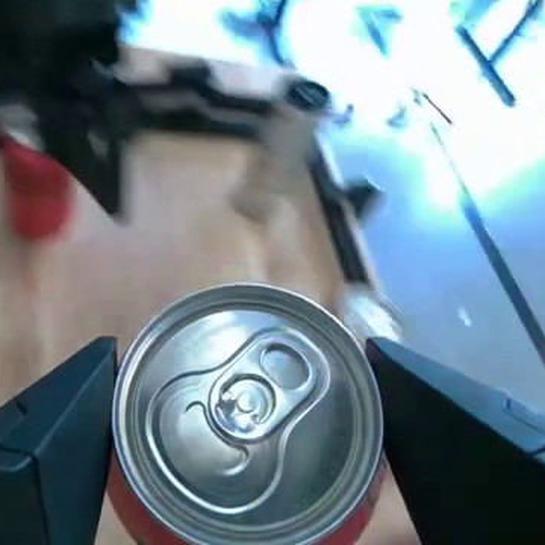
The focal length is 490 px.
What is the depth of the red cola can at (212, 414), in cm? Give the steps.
Real size: about 5.1 cm
Edges: (113, 415), (381, 413)
Size in pixels = sqrt((381 - 113)^2 + (415 - 413)^2) = 268 px
Distance = focal length * real size / size in pixels = 490 * 5.1 / 268 = 9.3 cm
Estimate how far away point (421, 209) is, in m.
2.09
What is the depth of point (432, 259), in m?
1.93
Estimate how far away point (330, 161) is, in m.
0.65
